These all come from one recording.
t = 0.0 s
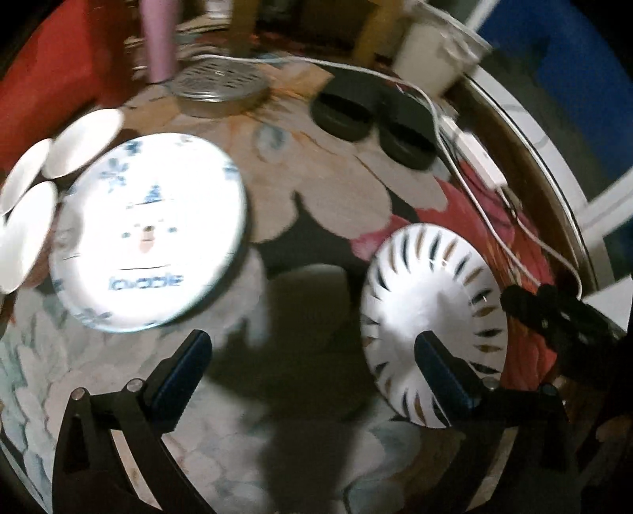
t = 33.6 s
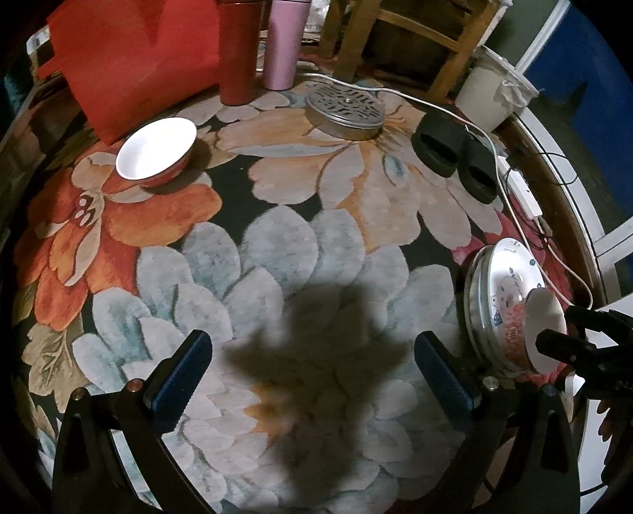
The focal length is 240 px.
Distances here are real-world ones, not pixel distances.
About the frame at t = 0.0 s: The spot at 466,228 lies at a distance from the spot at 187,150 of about 0.35 metres.
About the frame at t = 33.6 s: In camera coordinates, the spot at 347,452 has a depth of 0.19 metres.
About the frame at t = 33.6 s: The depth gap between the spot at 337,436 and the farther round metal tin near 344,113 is 0.13 metres.
